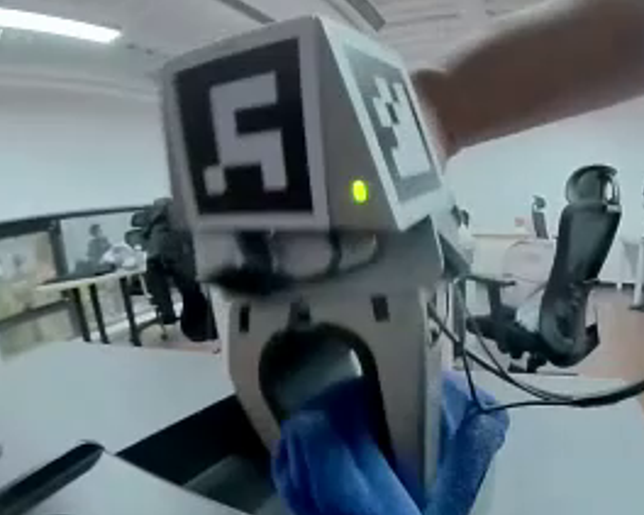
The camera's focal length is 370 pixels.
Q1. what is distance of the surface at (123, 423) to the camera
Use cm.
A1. The camera is 41.7 cm from the surface at (123, 423).

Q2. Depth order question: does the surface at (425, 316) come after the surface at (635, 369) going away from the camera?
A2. nope

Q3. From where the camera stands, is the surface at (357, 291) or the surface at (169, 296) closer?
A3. The surface at (357, 291) is closest.

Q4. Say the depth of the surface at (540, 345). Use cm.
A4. Maybe 119.7 cm.

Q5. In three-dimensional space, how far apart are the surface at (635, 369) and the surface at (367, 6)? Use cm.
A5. They're about 340.1 cm apart.

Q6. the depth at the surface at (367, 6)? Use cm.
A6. Around 293.8 cm.

